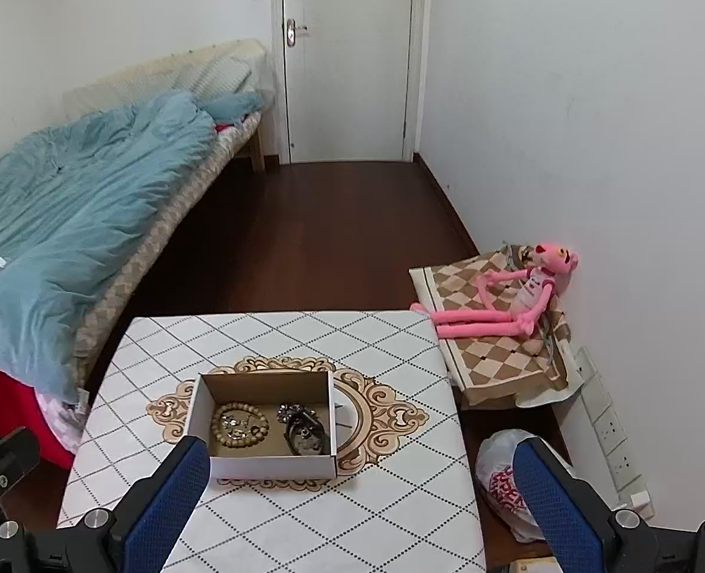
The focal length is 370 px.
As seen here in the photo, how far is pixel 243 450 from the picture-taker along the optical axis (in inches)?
16.99

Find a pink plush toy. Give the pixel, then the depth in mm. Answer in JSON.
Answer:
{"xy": [534, 289], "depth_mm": 851}

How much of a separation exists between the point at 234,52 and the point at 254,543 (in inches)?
94.28

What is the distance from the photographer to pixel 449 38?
156.8 centimetres

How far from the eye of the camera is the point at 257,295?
55.24 inches

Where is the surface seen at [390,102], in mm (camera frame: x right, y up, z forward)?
(244, 1253, 2253)

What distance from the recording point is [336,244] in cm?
168.1

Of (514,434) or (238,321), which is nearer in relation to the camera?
(238,321)

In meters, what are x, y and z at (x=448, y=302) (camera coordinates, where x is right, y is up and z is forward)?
(0.266, -0.041, 0.995)

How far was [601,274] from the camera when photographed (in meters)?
0.690

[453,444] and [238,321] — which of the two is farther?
[238,321]

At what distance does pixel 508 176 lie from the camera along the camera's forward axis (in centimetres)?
114.7

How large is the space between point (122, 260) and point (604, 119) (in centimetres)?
115.2

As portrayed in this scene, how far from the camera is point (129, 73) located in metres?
1.802

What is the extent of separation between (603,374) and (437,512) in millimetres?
555

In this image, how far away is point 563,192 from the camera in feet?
2.715

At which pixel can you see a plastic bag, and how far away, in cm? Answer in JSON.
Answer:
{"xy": [499, 478], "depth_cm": 65.9}

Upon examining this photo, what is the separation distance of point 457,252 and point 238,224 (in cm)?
109.7

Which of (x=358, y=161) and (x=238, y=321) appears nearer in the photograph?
(x=238, y=321)

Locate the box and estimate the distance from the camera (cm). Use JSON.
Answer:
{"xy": [267, 425], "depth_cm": 46.1}
